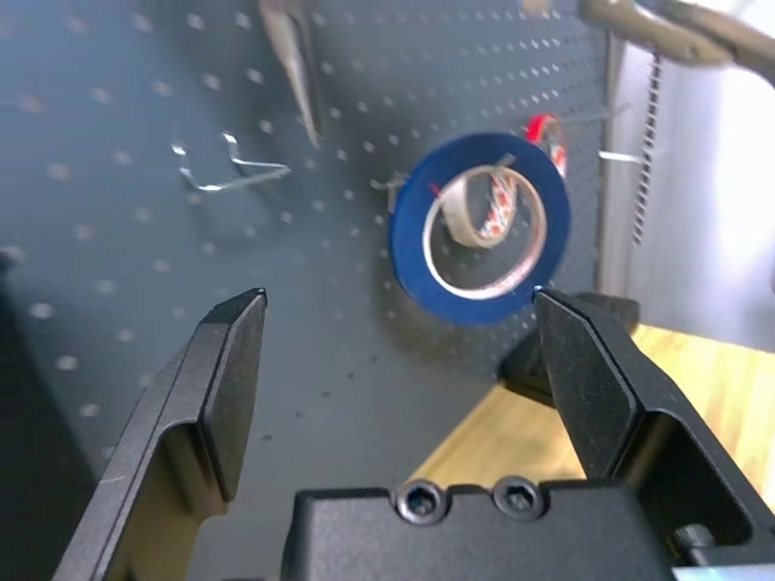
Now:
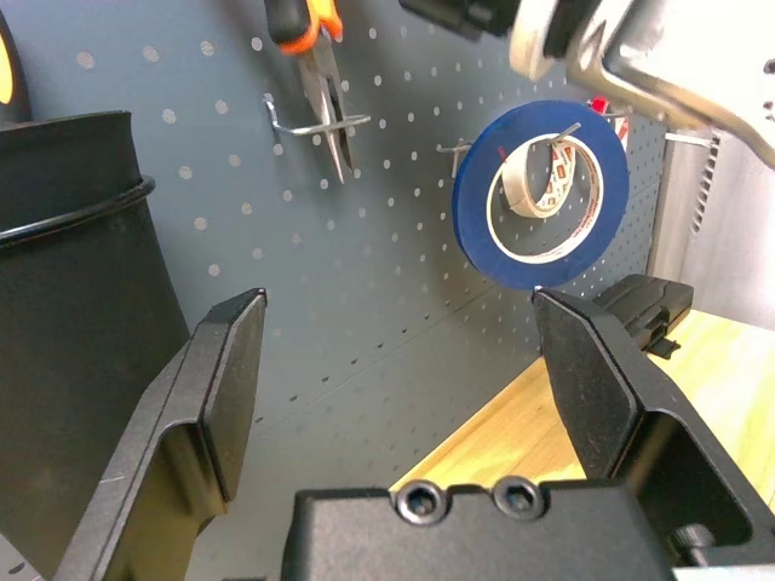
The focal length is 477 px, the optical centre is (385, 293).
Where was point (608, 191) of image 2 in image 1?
[549, 218]
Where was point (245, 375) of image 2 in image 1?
on the gripper
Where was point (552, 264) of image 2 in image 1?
[498, 297]
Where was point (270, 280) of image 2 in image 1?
hidden
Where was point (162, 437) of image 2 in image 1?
on the gripper
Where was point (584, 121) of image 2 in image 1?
[520, 150]
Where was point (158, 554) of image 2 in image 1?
on the gripper
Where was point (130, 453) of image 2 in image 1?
on the gripper
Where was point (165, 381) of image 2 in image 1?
on the gripper
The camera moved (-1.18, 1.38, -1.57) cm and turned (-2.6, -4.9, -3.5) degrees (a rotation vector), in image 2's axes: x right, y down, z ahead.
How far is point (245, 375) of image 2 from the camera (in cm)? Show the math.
Match in image 1: it moves with the camera, so can't triangulate
Estimated depth: about 10.4 cm
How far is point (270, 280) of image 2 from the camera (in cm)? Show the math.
Match in image 1: hidden, so can't triangulate
Estimated depth: about 24.9 cm
